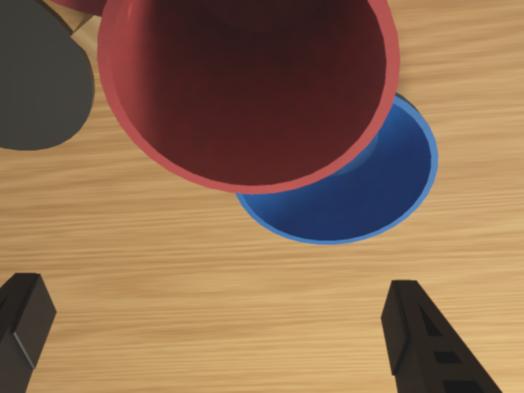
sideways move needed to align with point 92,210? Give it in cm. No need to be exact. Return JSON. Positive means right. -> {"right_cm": -9}
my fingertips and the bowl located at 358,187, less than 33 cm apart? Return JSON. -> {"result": true}
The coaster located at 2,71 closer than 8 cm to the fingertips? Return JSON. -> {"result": false}
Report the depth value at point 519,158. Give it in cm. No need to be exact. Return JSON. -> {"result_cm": 26}
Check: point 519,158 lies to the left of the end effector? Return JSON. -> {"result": false}
